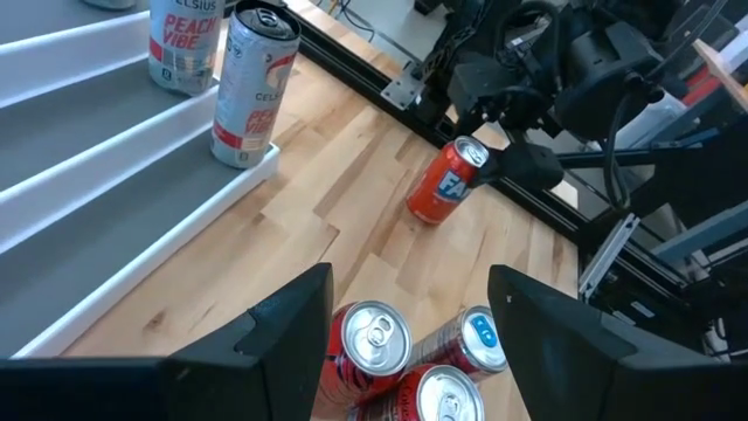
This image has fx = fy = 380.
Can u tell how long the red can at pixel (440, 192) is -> 12.5 centimetres.
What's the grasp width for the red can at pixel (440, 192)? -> 6.1 centimetres.
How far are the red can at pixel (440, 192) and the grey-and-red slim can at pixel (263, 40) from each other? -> 27.1 centimetres.
